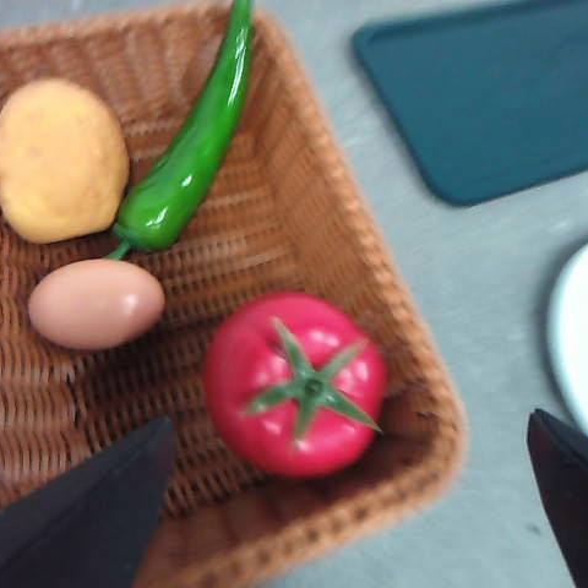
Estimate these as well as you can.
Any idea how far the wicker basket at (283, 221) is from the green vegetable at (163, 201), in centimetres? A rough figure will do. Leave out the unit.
7
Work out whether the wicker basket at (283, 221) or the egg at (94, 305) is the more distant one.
wicker basket
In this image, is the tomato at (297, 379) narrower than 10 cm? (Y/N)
Y
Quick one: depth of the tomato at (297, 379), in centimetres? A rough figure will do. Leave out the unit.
22
